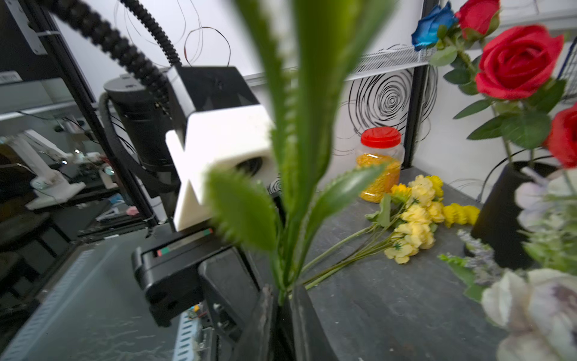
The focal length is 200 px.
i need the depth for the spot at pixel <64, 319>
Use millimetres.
Close to 473 millimetres.
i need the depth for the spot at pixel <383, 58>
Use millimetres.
Close to 635 millimetres.
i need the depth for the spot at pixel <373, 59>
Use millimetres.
Close to 629 millimetres.
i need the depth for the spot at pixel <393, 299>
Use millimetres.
Close to 406 millimetres.
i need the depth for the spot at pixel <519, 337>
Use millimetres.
Close to 118 millimetres.
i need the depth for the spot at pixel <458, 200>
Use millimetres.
Close to 618 millimetres.
